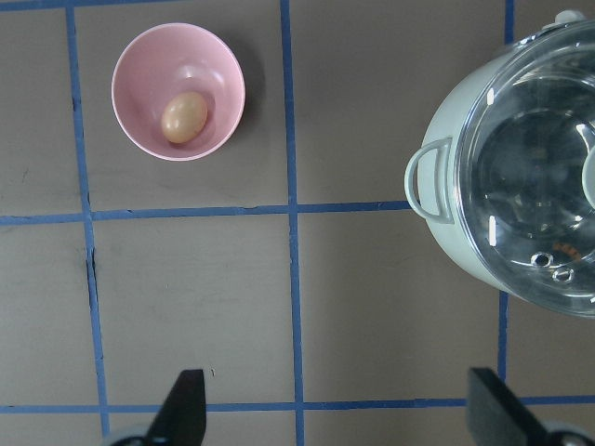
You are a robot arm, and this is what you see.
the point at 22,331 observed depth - 51.9 centimetres
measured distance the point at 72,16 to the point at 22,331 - 37.4 centimetres
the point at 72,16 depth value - 47.7 centimetres
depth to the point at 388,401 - 51.3 centimetres
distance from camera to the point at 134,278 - 50.7 centimetres
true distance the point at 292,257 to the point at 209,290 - 10.5 centimetres
